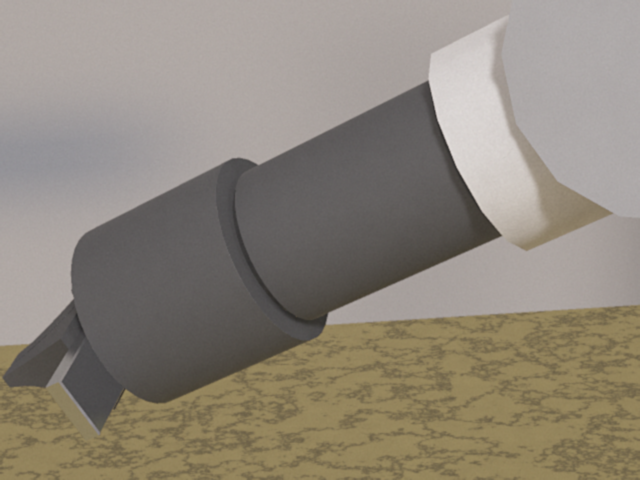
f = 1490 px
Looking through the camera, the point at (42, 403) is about 3894 mm away.
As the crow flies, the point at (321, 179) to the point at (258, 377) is 3656 mm.
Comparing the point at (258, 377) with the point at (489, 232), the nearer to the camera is the point at (489, 232).
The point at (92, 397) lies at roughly 447 mm from the camera.
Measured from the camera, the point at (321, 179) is 430 mm away.
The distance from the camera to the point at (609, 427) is 3538 mm.
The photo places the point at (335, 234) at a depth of 429 mm.
